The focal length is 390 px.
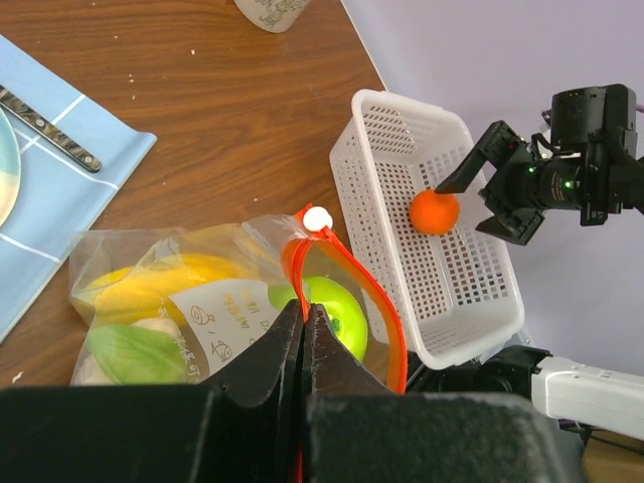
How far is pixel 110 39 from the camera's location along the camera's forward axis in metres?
0.408

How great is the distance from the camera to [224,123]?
47.0 centimetres

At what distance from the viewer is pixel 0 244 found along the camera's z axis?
0.995ft

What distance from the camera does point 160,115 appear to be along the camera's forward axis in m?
0.421

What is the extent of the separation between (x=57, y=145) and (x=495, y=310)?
0.586 meters

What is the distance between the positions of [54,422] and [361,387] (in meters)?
0.053

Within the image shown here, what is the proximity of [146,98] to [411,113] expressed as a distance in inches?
13.65

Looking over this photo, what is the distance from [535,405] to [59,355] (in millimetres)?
483

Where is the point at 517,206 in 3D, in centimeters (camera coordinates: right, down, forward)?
(23.1, -4.6, 47.7)

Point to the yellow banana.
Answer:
(171, 277)

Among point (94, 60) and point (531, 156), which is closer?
point (94, 60)

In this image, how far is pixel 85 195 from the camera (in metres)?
0.347

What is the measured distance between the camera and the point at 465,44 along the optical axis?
2.141ft

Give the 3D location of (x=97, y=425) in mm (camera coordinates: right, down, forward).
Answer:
(-19, 15, 31)

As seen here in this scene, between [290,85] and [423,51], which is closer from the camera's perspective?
[290,85]

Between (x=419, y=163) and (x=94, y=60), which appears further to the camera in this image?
(x=419, y=163)

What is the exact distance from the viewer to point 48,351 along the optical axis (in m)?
0.306

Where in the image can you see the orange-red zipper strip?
[373, 286]

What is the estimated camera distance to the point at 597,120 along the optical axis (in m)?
0.374
